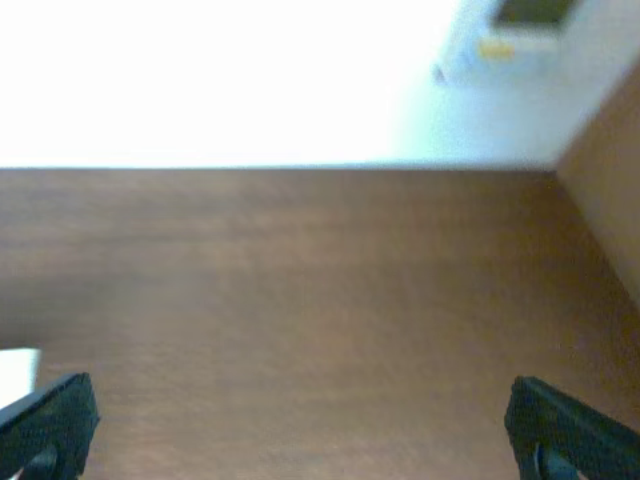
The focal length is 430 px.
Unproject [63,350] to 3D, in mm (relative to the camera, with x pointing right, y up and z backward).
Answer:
(-225, -96, -366)

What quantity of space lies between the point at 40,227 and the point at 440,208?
1.487 ft

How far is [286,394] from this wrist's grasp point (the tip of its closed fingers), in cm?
30.0

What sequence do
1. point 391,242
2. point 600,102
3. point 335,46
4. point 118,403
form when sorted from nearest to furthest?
1. point 118,403
2. point 335,46
3. point 391,242
4. point 600,102

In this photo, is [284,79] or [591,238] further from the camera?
[591,238]

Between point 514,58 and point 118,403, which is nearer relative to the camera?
point 118,403

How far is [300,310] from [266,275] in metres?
0.05

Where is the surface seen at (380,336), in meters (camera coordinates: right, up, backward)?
(0.058, -0.094, -0.425)

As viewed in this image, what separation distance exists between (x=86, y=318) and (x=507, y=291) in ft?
1.42

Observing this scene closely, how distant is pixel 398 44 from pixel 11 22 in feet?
1.16

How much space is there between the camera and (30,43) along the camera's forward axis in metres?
0.37

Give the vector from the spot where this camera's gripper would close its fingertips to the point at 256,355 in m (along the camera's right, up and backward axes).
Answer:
(-0.053, -0.071, -0.298)

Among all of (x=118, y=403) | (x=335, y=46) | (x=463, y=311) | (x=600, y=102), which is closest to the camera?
(x=118, y=403)

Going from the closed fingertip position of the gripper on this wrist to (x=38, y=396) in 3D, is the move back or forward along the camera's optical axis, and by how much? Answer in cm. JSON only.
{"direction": "back", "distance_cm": 1.9}

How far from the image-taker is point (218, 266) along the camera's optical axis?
1.451 ft

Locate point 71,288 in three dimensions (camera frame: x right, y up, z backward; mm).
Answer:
(-238, -47, -400)

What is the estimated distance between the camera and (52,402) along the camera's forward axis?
77 millimetres

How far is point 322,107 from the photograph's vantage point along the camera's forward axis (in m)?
0.48

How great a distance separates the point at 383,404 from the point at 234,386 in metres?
0.13

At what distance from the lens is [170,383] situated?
36.5 cm

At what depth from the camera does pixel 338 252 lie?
1.562 ft

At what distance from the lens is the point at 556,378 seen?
1.412 ft

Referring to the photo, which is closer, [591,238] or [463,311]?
[463,311]

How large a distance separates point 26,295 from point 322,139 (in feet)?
1.15

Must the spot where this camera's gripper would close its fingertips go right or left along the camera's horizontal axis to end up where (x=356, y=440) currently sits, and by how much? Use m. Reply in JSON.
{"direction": "right", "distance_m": 0.036}

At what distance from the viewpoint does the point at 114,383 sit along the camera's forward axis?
35.6 centimetres

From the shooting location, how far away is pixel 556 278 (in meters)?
0.51
